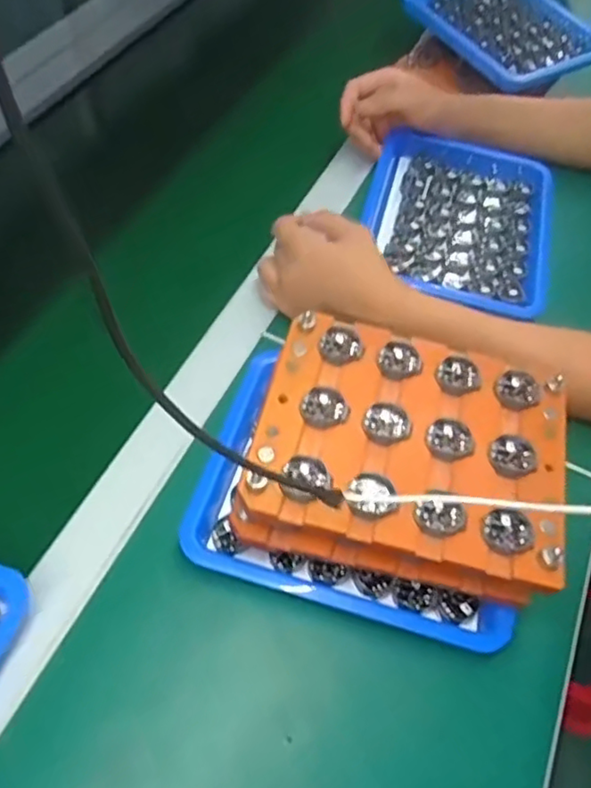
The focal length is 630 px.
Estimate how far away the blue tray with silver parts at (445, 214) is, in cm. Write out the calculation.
Edge pixels: (364, 202), (549, 248)
Physical span ≈ 18.3 cm
Span in pixels = √((549 − 364)² + (248 − 202)²) = 191 px
Depth = focal length × physical span ÷ span in pixels = 630 × 18.3 ÷ 191 = 60.4 cm
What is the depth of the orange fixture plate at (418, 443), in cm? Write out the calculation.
Edge pixels: (246, 451), (566, 522)
Physical span ≈ 21.0 cm
Span in pixels = √((566 − 246)² + (522 − 451)²) = 328 px
Depth = focal length × physical span ÷ span in pixels = 630 × 21.0 ÷ 328 = 40.3 cm
